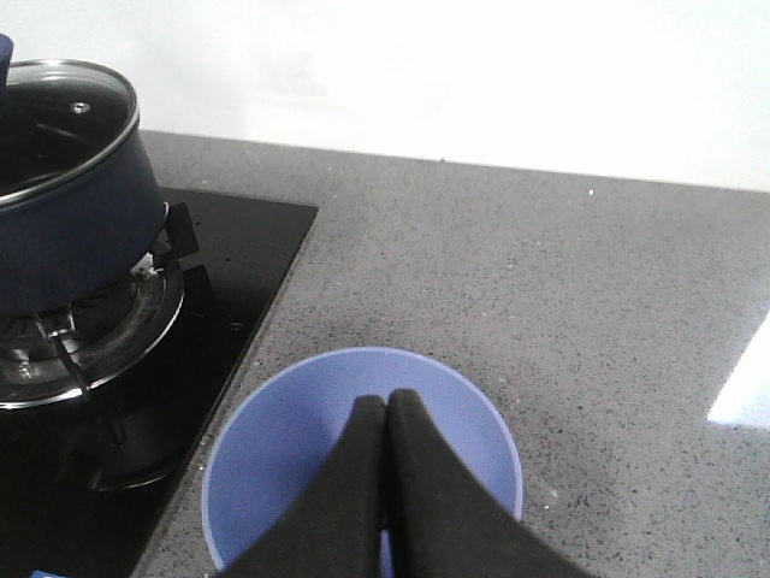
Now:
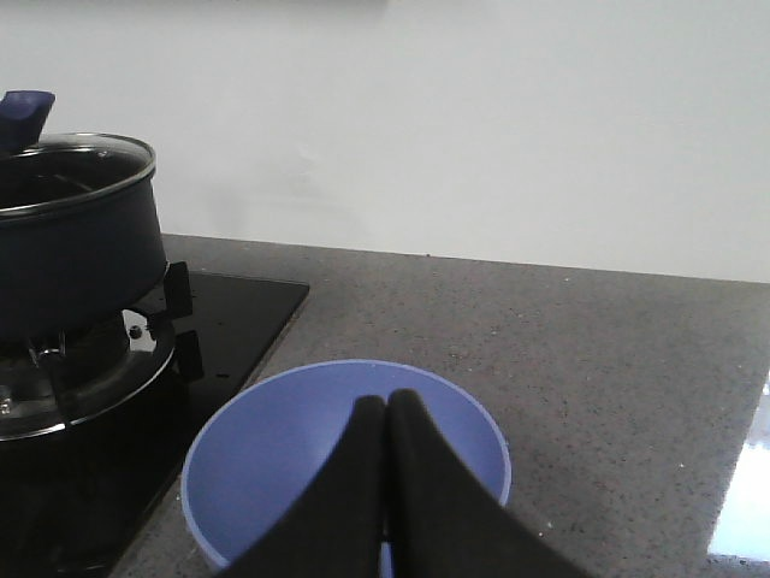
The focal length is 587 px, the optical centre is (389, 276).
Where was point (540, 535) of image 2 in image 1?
[546, 509]
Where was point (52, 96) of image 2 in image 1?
[10, 43]
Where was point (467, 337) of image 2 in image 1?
[482, 272]
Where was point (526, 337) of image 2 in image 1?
[543, 271]
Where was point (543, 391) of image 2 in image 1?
[557, 341]
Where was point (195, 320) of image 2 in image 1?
[202, 256]
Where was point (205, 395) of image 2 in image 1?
[219, 347]
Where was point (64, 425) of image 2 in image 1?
[82, 390]
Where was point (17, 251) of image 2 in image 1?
[4, 241]
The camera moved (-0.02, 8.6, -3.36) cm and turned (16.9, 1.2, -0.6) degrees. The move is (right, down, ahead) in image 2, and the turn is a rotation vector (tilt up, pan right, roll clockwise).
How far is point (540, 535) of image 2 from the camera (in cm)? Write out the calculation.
In image 1: (546, 509)
Lens distortion: small
Without the rotation = (546, 509) rotated by (-16.9, -1.2, 0.6) degrees = (557, 743)
Parallax in y = 743 - 535 = 208 px
Pixels from centre = 743 - 276 = 467 px
Depth = (focal length × move down - pixels from centre × move ahead) / parallax = (587 × 8.6 - 467 × (-3.36)) / 208 = (5048.2 - (-1569.12)) / 208 = 6617.32 / 208 = 31.8 cm
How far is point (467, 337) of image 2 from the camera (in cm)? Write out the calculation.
In image 1: (482, 272)
Lens distortion: small
Without the rotation = (482, 272) rotated by (-16.9, -1.2, 0.6) degrees = (472, 451)
Parallax in y = 451 - 337 = 114 px
Pixels from centre = 451 - 276 = 175 px
Depth = (focal length × move down - pixels from centre × move ahead) / parallax = (587 × 8.6 - 175 × (-3.36)) / 114 = (5048.2 - (-588)) / 114 = 5636.2 / 114 = 49.4 cm
